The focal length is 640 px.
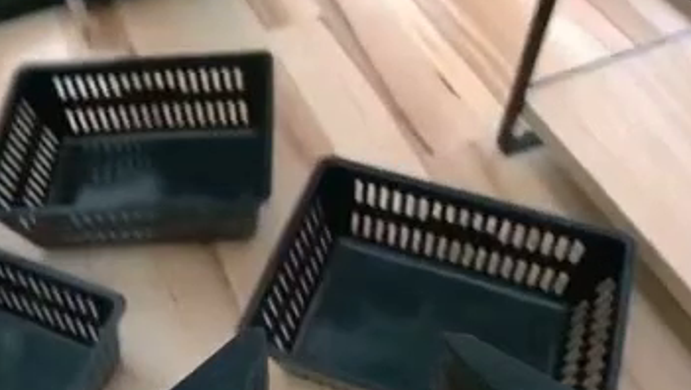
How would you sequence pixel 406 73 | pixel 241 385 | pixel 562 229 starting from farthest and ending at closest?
pixel 406 73 → pixel 562 229 → pixel 241 385

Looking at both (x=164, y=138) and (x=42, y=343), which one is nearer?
(x=42, y=343)

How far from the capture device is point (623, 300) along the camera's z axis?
280mm

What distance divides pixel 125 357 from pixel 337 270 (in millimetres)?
121

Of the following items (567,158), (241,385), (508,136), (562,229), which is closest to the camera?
(241,385)

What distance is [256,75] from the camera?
37.8 cm

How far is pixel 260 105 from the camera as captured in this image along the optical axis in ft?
1.264

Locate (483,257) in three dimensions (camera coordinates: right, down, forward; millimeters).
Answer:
(71, 33, 334)

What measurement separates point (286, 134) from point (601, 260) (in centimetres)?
20.1

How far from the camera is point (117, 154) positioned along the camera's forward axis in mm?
396

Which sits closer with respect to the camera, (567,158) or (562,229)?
(562,229)

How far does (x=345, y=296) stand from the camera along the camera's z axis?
33.6 centimetres

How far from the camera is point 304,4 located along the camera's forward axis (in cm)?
48.7

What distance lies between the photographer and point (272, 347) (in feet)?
0.920

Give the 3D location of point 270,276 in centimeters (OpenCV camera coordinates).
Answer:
(-3.4, 3.7, 28.6)

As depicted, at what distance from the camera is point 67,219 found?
0.322 m

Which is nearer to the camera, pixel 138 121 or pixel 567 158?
pixel 567 158

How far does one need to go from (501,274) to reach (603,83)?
0.126 meters

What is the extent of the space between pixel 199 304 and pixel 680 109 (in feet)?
0.922

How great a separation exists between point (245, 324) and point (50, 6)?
0.346 m

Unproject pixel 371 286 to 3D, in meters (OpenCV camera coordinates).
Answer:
(0.013, 0.049, 0.340)

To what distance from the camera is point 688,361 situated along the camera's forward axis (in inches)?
12.65

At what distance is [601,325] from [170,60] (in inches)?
10.61
